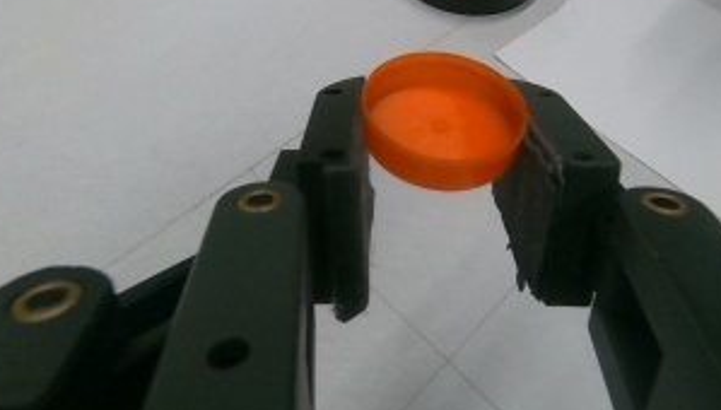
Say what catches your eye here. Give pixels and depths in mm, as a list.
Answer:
- orange cap (444, 133): 90 mm

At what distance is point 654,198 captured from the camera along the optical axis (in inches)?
2.86

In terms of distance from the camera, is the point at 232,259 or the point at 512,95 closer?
the point at 232,259

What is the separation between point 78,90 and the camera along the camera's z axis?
205 millimetres

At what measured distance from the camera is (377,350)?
0.499 ft

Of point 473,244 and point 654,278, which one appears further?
point 473,244

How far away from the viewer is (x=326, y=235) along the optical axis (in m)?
0.08

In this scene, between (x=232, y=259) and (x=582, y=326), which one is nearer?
(x=232, y=259)

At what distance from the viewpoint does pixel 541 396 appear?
5.70 inches

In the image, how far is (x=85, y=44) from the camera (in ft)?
0.72

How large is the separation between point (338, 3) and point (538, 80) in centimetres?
9.6

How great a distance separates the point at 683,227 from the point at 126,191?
0.547 feet

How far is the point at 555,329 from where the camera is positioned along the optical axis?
0.15 m

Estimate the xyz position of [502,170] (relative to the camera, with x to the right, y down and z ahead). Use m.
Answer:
(0.025, -0.006, 0.089)

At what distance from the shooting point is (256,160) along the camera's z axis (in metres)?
0.19

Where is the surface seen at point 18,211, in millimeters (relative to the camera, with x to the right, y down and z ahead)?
(-110, 2, 177)

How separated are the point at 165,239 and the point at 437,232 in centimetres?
8.7
